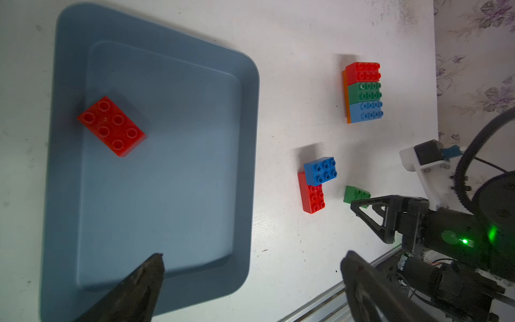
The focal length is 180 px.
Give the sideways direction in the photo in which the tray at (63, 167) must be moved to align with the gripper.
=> Right
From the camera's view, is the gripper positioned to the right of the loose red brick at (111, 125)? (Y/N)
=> Y
